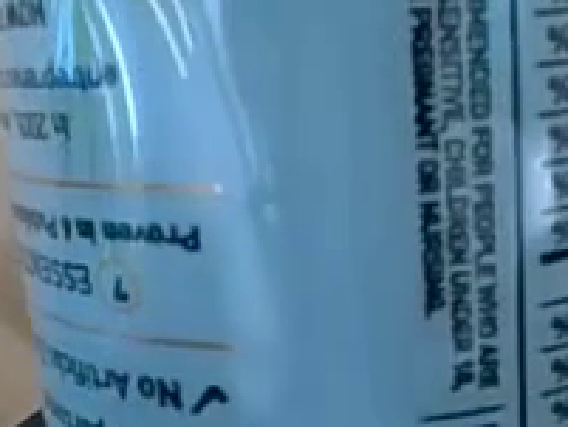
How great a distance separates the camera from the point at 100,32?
60 millimetres

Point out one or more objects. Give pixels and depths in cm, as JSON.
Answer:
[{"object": "pale can", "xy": [363, 176], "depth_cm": 5.7}]

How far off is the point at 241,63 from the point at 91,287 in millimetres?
19

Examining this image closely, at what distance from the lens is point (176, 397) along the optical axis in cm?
6.2

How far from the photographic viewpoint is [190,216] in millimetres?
59

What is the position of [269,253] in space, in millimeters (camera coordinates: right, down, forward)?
(-1, 3, 58)

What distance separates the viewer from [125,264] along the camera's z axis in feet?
0.20

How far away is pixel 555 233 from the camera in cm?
6.1

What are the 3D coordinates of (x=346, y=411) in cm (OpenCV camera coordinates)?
(0.4, 1.3, 6.0)

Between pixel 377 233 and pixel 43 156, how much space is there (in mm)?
25

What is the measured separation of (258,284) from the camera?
0.193ft

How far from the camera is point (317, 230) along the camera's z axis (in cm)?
5.8

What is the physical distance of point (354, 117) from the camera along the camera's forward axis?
5.7 cm
